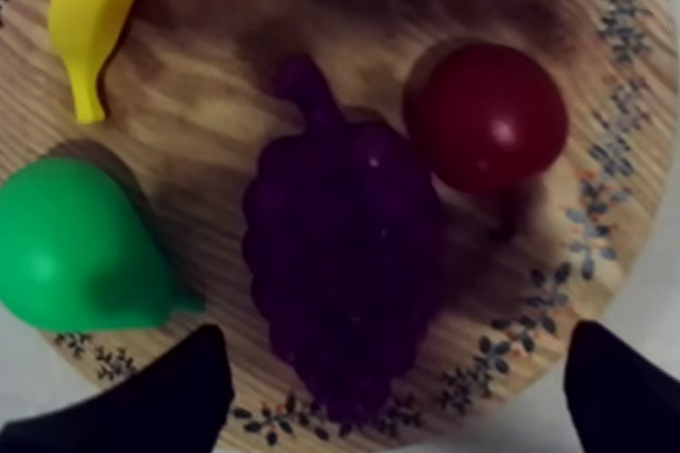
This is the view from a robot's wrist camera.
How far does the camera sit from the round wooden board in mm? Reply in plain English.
Roughly 181 mm from the viewpoint.
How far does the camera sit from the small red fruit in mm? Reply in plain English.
Roughly 144 mm from the viewpoint.
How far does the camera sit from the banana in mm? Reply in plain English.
Roughly 149 mm from the viewpoint.
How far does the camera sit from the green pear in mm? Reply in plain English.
Roughly 145 mm from the viewpoint.
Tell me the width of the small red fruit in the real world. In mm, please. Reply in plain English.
roughly 44 mm
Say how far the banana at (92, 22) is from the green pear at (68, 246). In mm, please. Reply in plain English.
Roughly 77 mm in a straight line.
